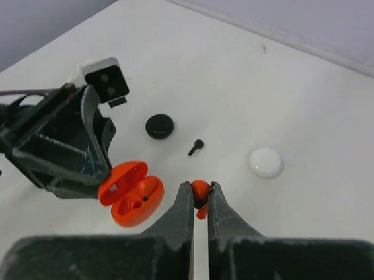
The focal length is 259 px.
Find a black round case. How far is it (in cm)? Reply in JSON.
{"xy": [160, 125], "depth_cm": 43.9}
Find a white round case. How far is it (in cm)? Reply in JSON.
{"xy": [265, 162], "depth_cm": 38.4}
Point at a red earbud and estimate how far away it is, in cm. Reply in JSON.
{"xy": [200, 188], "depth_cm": 13.1}
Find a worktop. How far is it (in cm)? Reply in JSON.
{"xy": [338, 131], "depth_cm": 42.1}
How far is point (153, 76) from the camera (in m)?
0.53
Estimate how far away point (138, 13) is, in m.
0.66
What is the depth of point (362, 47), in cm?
45.7
